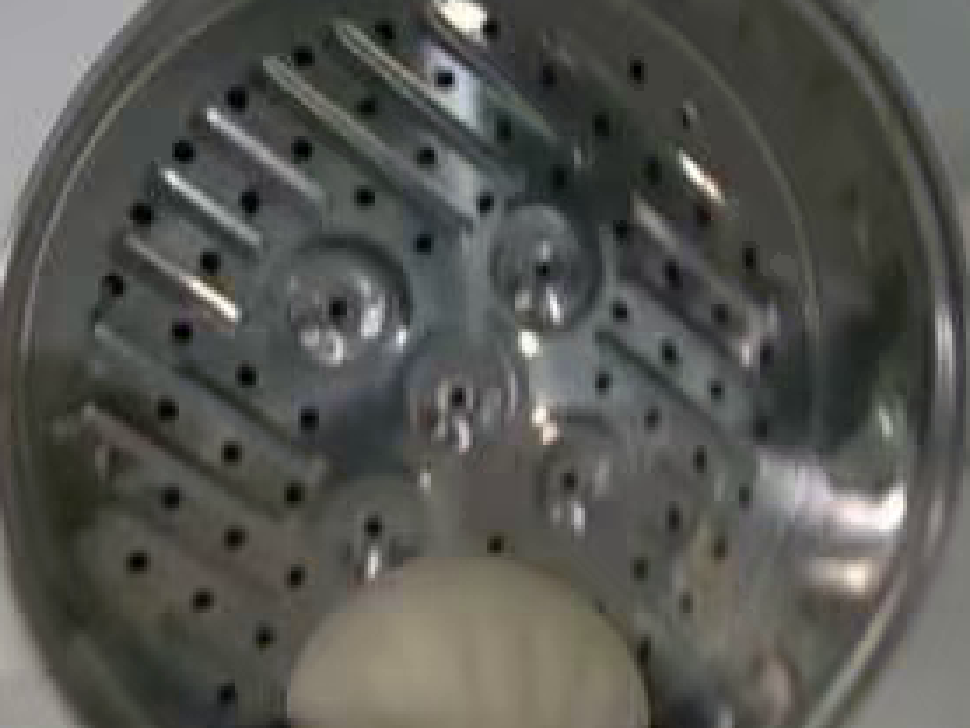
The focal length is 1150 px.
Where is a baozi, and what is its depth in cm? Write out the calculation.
Pixel: (470, 705)
Edges: (290, 705), (650, 710)
Span in the image = √((650 - 290)² + (710 - 705)²) = 360 px
Physical span ≈ 7.1 cm
Depth = focal length × physical span / span in the image = 1150 × 7.1 / 360 = 22.7 cm
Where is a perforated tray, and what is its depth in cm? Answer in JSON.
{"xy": [456, 358], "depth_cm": 38.2}
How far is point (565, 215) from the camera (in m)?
0.387
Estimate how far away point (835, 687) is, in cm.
36.3
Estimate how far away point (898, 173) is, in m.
0.348
